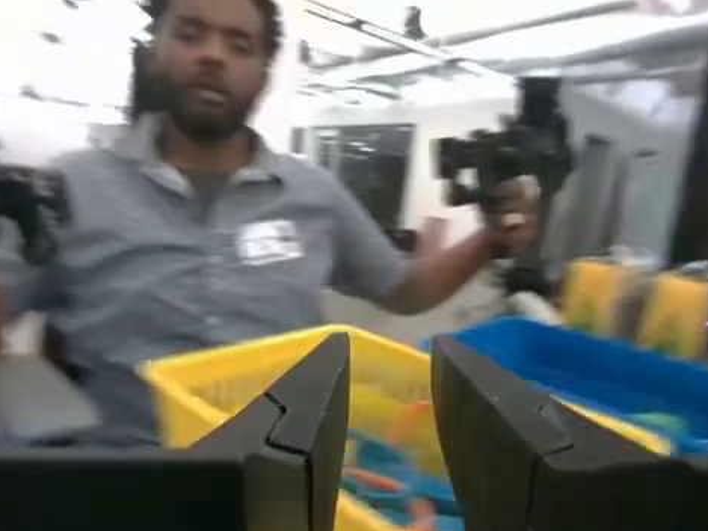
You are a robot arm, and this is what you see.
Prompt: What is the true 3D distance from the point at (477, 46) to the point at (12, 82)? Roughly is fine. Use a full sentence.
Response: The point at (477, 46) and the point at (12, 82) are 11 ft apart.

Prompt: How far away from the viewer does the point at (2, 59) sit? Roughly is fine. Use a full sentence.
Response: The depth of the point at (2, 59) is 10 ft.

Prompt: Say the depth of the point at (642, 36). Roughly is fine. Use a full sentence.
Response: The range from the camera to the point at (642, 36) is 12 ft.

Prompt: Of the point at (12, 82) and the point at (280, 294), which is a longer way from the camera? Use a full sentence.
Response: Of the pair the point at (12, 82) and the point at (280, 294), the one farther out is the point at (12, 82).

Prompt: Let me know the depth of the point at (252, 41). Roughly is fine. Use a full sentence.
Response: From where the picture was taken, the point at (252, 41) is about 2 ft away.

